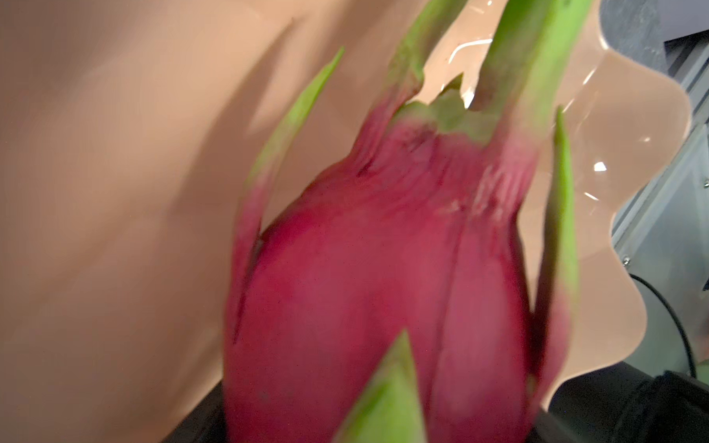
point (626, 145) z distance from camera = 109 mm.
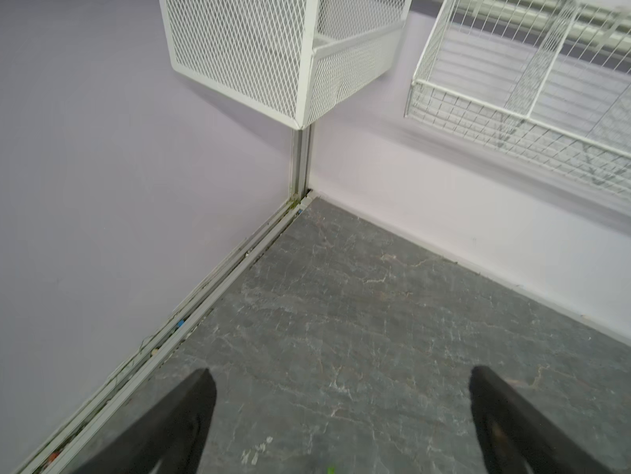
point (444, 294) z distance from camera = 474 mm.
